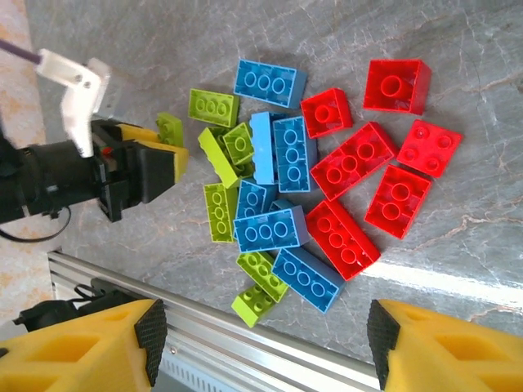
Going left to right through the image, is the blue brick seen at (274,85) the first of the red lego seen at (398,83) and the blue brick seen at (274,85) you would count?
yes
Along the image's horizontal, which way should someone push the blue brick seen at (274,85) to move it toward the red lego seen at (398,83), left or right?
right
